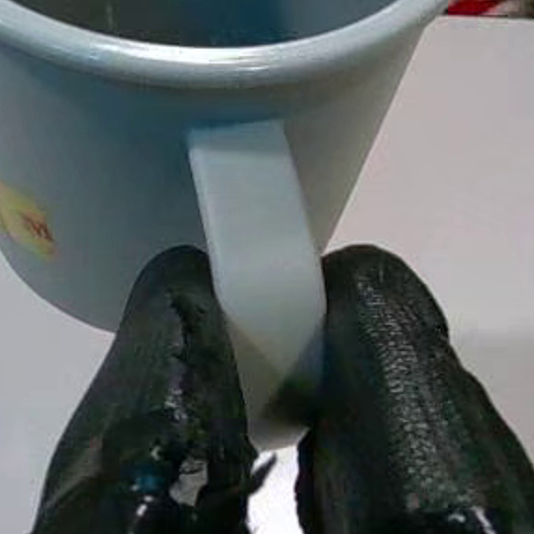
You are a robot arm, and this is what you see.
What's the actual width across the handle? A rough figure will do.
11 millimetres.

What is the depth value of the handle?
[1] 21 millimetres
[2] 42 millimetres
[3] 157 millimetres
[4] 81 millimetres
4

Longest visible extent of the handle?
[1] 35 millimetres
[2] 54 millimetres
1

